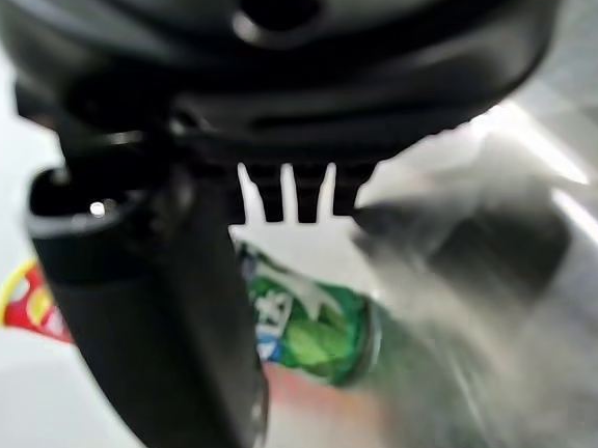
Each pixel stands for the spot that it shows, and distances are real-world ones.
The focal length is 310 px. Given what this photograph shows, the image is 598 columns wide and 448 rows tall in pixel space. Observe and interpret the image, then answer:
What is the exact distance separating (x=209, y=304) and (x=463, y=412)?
0.391 ft

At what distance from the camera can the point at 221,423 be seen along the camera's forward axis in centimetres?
9.4

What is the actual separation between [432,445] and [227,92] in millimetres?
153

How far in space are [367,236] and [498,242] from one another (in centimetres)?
6.2

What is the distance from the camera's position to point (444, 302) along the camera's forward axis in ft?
0.47

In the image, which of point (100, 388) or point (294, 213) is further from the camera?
point (294, 213)

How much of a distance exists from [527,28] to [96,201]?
0.09 m

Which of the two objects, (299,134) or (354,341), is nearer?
(299,134)

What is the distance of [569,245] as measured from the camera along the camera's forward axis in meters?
0.13

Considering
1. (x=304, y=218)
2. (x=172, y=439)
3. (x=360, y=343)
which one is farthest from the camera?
(x=304, y=218)

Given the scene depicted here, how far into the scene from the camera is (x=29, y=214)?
0.222 ft

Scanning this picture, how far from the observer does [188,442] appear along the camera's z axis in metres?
0.10

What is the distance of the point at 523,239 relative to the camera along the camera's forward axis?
0.14 metres

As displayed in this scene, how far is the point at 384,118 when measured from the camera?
0.209 feet

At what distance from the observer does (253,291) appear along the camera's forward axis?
125 mm

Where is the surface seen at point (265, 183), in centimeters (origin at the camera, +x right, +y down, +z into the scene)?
(-1.4, -1.7, 13.1)

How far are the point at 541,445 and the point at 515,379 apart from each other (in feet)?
0.08

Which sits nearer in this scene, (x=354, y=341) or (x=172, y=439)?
(x=172, y=439)

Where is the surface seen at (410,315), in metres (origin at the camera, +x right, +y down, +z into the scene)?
(0.054, 0.045, 0.150)

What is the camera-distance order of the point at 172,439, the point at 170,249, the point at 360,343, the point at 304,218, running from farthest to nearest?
the point at 304,218 > the point at 360,343 > the point at 172,439 > the point at 170,249

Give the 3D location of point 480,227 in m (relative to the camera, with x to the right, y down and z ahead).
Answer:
(0.085, 0.002, 0.147)

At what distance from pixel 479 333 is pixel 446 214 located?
2.25 inches

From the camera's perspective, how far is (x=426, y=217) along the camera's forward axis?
0.528 feet
